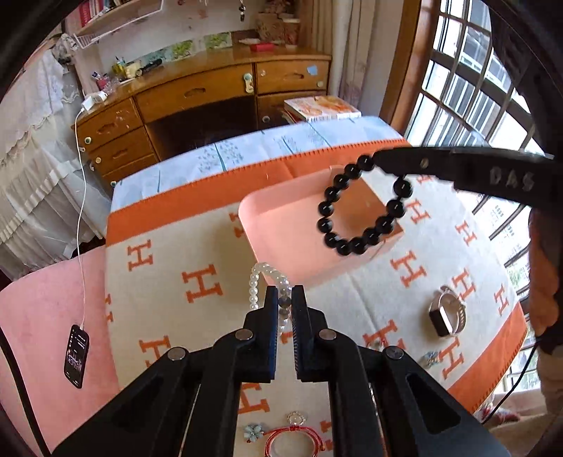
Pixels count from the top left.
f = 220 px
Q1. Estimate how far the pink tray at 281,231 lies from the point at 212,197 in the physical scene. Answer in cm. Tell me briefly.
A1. I get 12.6 centimetres.

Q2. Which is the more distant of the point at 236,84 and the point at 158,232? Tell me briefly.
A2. The point at 236,84 is further.

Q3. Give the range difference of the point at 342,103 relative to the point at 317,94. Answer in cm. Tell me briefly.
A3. About -12.5 centimetres.

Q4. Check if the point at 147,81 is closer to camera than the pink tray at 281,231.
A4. No.

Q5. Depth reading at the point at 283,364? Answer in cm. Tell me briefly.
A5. Depth: 20.7 centimetres.

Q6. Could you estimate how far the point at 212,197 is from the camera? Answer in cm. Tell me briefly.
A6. Maybe 32.4 centimetres.

